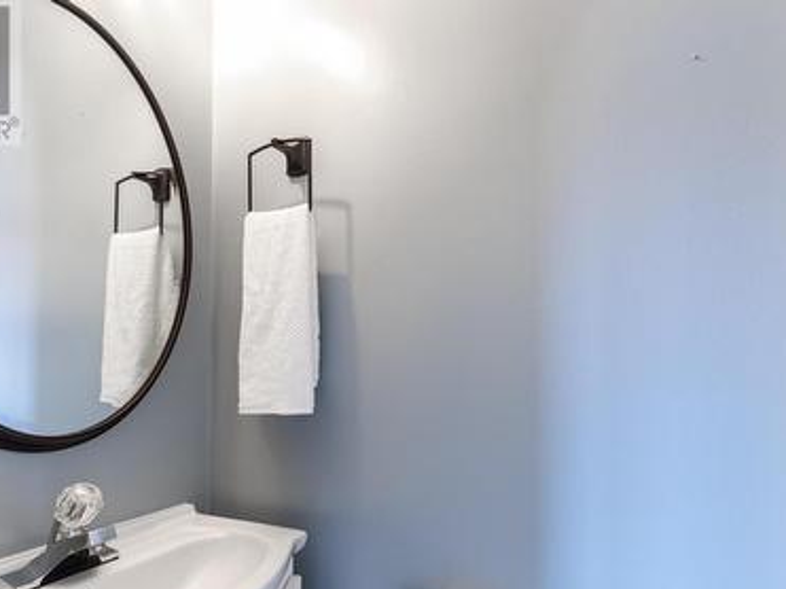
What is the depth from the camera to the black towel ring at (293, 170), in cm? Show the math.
Edge pixels: (309, 137), (309, 210)
Real size parallel to the image plane ~ 17.4 cm
Size in the image = 210 - 137 = 73 px
Focal length ~ 520 px
Distance = focal length * real size / size in the image = 520 * 17.4 / 73 = 123.9 cm
